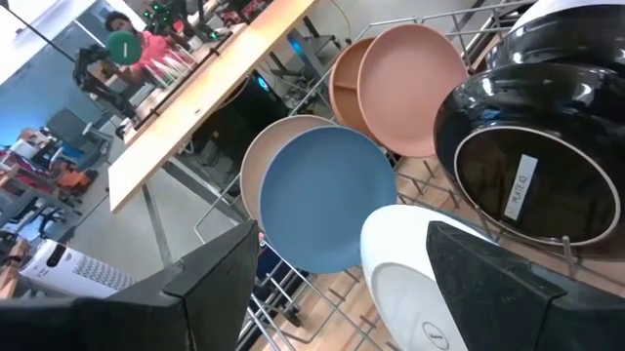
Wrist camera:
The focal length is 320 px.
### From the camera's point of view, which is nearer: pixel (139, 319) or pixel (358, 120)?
Pixel (139, 319).

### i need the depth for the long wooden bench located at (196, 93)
194.5 cm.

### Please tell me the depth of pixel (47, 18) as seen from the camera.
334.2 cm.

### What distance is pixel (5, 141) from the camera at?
406.2 cm.

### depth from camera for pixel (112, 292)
149.4 cm.

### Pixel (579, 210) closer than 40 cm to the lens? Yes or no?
Yes.

